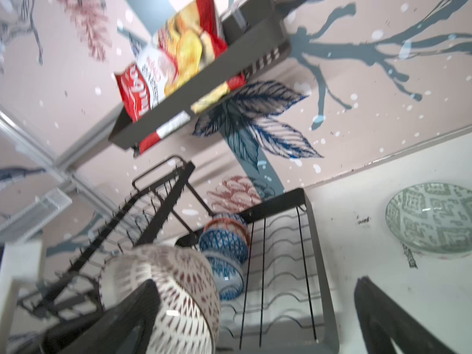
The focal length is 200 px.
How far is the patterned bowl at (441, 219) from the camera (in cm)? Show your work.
True span ≈ 10.0 cm
Opposite edges: (437, 253), (445, 183)
Apparent span = √((445 - 437)² + (253 - 183)²) = 70 px
Distance = focal length × true span / apparent span = 200 × 10.0 / 70 = 28.6 cm
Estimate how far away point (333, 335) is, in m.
0.252
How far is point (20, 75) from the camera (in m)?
0.533
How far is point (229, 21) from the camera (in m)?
0.361
